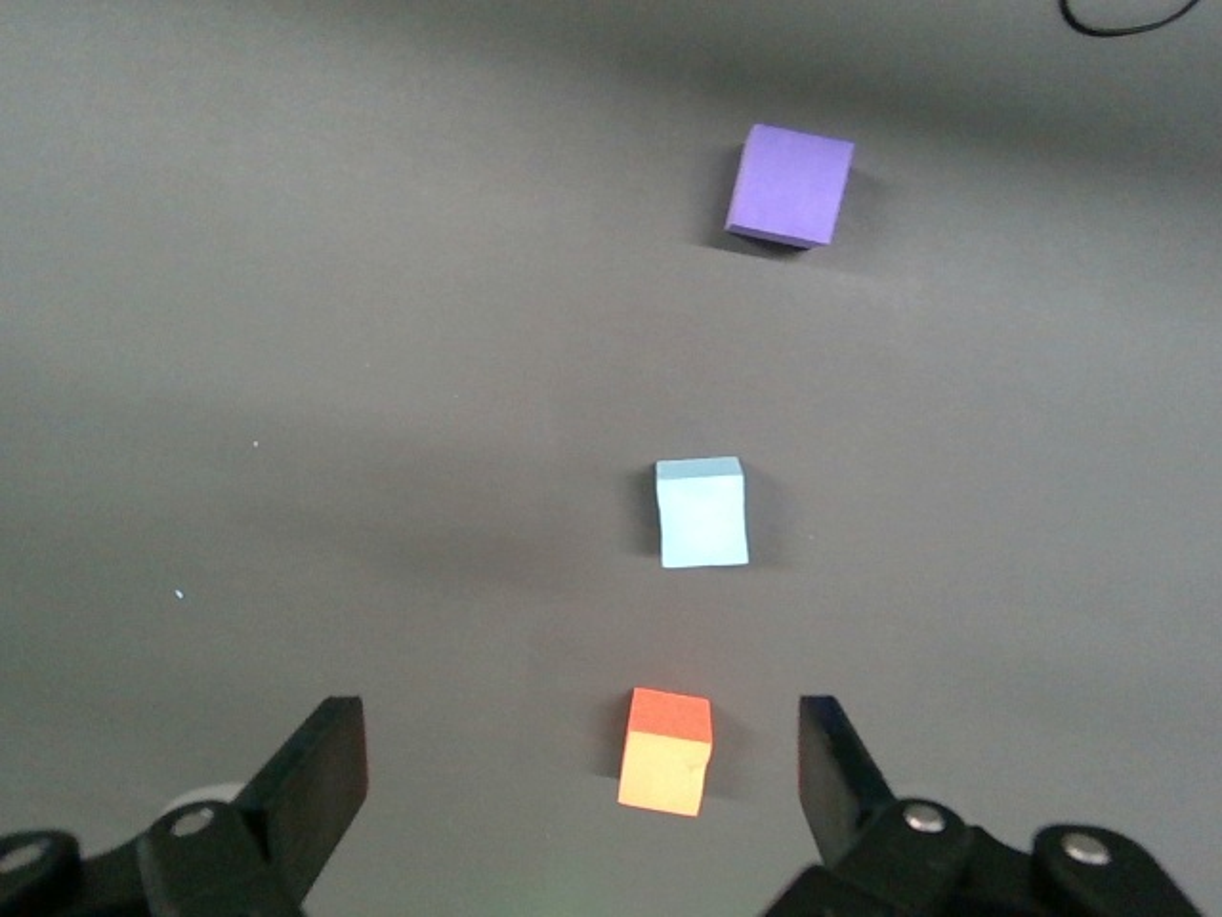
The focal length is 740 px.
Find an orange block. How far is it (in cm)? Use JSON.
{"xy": [669, 749], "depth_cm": 53.6}
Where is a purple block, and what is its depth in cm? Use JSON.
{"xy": [791, 182], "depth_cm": 44.6}
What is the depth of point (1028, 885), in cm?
9.7
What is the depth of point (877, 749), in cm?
58.9
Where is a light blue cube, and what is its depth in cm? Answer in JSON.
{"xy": [701, 497], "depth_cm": 49.3}
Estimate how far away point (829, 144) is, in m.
0.44
